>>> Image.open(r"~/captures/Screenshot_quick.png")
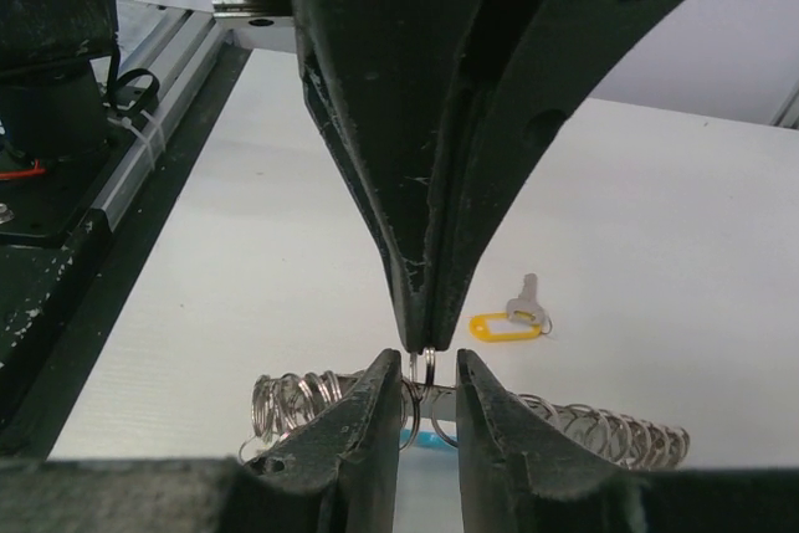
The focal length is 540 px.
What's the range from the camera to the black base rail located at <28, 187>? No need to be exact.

0.35 meters

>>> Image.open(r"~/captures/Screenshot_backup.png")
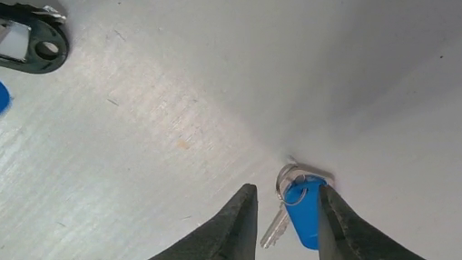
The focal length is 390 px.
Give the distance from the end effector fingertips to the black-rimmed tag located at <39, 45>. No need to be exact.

0.10 meters

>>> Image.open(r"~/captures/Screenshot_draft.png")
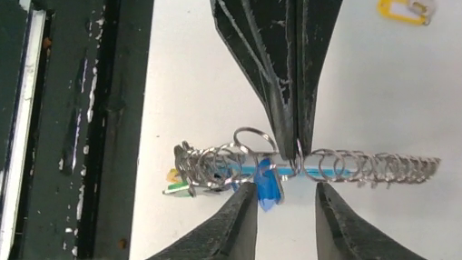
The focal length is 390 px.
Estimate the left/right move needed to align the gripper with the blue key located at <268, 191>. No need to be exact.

Left: 0.01 meters

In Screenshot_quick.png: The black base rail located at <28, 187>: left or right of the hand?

Left

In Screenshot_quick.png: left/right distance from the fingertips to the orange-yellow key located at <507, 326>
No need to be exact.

Right: 0.05 meters

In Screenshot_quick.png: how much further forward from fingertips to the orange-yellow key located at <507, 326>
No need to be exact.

0.12 meters

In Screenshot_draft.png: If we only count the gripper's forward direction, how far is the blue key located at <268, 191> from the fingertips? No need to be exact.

0.02 meters

